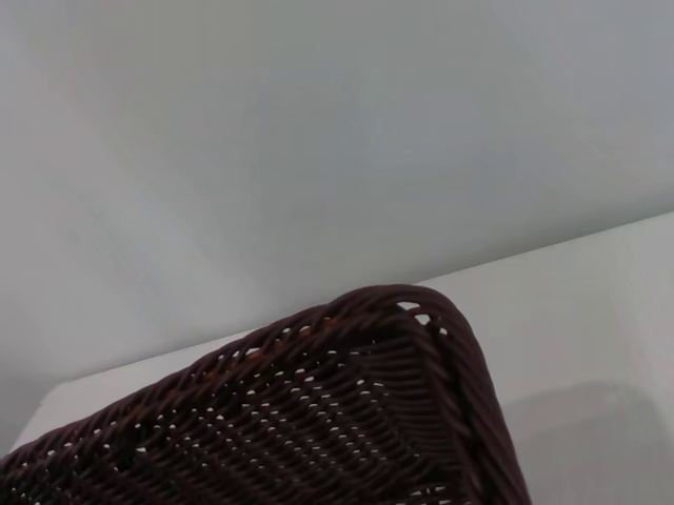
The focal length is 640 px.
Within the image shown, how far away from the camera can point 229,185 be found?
490 mm

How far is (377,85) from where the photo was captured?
0.42 m

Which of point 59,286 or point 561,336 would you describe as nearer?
point 561,336

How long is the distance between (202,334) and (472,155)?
323 millimetres

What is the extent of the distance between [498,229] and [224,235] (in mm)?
222

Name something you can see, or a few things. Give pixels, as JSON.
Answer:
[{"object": "basket", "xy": [348, 422]}]

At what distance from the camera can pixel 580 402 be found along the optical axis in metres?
0.35

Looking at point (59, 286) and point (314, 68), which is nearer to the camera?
point (314, 68)

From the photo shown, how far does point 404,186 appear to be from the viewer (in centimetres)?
47.6

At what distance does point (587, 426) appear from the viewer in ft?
1.12

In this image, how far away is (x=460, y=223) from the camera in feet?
1.63

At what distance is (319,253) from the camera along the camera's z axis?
1.759ft

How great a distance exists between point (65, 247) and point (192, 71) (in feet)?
0.73

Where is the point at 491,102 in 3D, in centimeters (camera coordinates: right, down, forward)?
(9.6, -9.9, 42.0)

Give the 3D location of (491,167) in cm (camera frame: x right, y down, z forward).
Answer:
(10.5, -6.2, 45.6)

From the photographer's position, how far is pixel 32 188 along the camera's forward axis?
513mm

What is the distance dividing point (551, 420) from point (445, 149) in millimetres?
195
